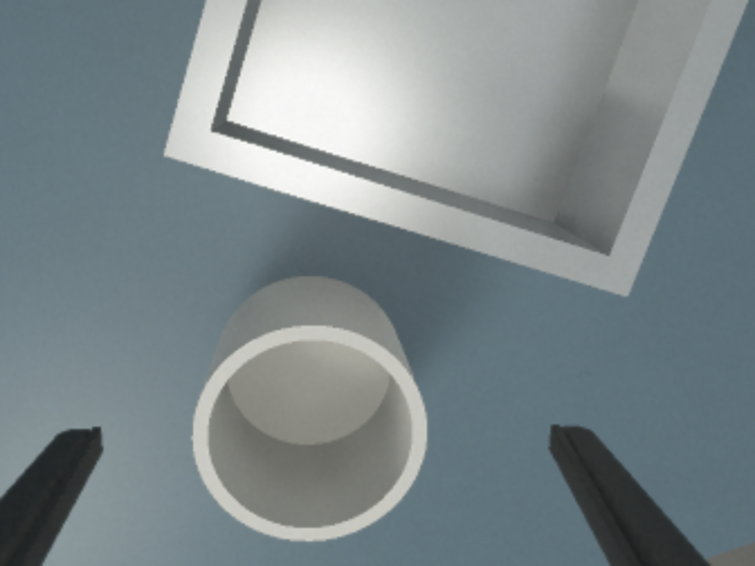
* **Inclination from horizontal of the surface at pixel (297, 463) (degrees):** 89
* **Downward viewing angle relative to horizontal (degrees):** 73
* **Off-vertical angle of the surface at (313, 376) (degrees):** 90
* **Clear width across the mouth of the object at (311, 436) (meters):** 0.04
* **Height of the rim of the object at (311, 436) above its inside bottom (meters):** 0.04
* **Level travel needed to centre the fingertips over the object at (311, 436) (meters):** 0.02
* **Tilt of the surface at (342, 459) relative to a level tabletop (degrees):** 89
